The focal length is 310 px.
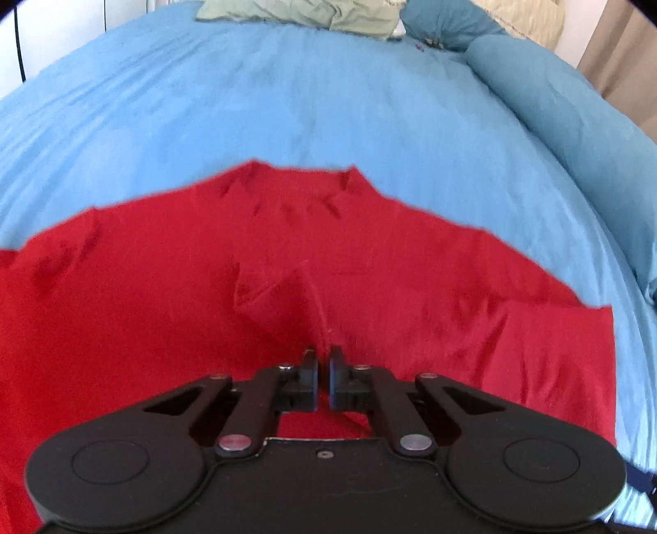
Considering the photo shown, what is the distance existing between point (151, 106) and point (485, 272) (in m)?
0.40

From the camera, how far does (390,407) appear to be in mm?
76

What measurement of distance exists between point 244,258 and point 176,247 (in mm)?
48

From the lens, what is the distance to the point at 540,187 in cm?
34.2

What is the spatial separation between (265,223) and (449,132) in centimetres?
31.7

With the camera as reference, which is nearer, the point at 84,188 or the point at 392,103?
the point at 84,188

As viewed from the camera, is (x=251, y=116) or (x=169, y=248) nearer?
(x=169, y=248)

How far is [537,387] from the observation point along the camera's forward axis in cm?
17.2

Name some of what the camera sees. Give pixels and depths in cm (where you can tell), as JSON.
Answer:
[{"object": "blue bed sheet", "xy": [328, 102], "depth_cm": 34.1}, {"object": "green pillow", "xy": [296, 12]}, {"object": "red garment", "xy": [287, 279]}]

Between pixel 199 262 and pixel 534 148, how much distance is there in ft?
1.84

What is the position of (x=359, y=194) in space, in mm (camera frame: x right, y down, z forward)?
(26, -73, 240)

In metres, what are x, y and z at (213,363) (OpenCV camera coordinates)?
(-0.060, 0.042, 0.150)

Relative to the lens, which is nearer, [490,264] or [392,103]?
[490,264]

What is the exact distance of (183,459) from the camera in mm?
51

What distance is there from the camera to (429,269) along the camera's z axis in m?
0.21

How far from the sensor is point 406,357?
16.9 centimetres

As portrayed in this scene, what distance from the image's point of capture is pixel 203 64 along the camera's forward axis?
372mm

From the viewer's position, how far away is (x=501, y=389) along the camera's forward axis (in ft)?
0.55
